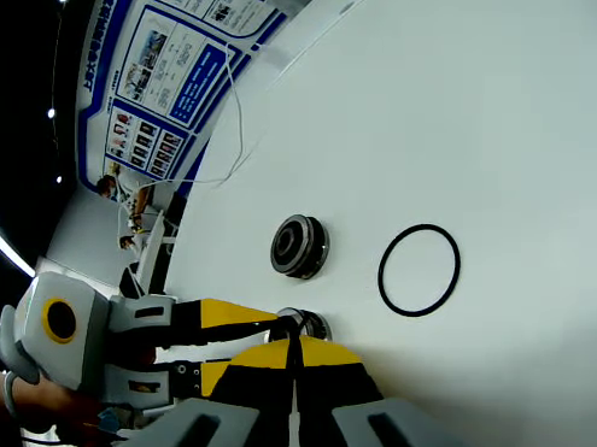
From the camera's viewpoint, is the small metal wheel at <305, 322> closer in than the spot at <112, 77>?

Yes.

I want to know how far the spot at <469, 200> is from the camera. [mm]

99

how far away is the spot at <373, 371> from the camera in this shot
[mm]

105

